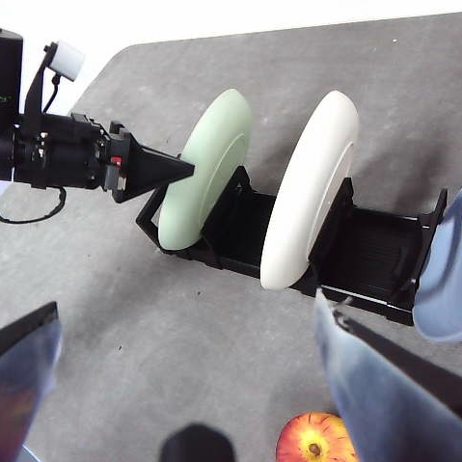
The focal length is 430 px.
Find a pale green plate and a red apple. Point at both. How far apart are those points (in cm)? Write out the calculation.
Pale green plate: pixel (207, 169), depth ≈ 43.3 cm
Red apple: pixel (316, 439), depth ≈ 35.0 cm
Offset in the image plane ≈ 24.4 cm
Depth offset = 43.3 - 35.0 = 8.3 cm
Total distance = √(offset in the image plane² + depth offset²) = √(24.4² + 8.3²) = 25.8 cm
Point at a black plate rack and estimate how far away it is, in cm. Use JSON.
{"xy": [357, 260], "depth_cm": 47.3}
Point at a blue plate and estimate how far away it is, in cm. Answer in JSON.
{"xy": [453, 280], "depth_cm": 40.4}
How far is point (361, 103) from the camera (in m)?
0.611
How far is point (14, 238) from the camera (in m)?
0.790
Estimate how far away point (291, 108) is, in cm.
67.0
